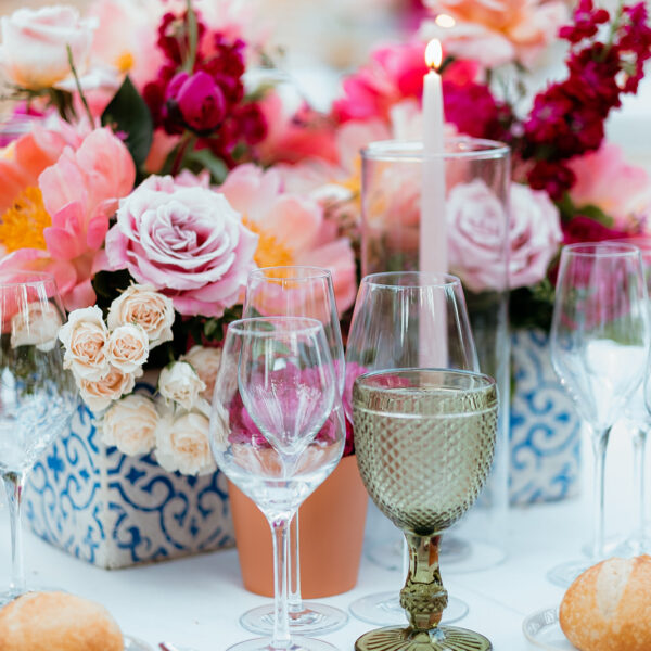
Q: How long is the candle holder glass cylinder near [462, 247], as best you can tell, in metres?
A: 0.301m
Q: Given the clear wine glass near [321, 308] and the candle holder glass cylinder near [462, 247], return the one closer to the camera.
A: The clear wine glass
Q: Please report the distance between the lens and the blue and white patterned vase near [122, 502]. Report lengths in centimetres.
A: 115.2cm
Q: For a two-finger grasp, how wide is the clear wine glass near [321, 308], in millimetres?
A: 76mm
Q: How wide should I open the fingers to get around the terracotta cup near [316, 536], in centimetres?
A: 9.1cm
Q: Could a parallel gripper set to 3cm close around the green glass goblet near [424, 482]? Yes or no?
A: No
